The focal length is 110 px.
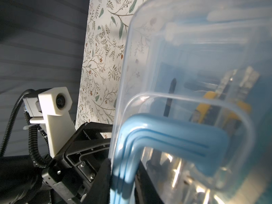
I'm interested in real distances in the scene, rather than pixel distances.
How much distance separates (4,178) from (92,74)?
333mm

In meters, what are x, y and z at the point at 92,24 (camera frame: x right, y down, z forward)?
(-0.158, -0.258, 0.386)

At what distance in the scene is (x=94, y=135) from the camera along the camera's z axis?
17.7cm

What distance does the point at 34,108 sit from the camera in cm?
13.1

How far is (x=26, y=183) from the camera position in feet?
0.49

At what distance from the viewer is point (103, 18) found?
0.33 m

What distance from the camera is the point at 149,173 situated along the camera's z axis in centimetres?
17.2

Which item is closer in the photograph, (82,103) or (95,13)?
(95,13)

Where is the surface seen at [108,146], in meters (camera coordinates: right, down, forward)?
(-0.035, 0.053, 0.145)

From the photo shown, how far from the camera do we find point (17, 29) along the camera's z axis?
0.33 metres

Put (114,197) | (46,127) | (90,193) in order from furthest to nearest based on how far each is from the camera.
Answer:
(46,127)
(114,197)
(90,193)

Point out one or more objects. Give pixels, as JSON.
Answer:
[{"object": "clear lid", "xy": [195, 44]}, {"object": "blue handle", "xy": [169, 134]}]

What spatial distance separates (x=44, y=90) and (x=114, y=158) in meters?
0.12

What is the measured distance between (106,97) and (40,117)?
0.21 metres

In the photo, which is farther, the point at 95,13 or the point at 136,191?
the point at 95,13

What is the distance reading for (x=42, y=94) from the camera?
0.12 m

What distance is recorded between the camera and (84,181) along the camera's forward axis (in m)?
0.14

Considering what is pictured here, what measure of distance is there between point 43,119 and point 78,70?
443 millimetres
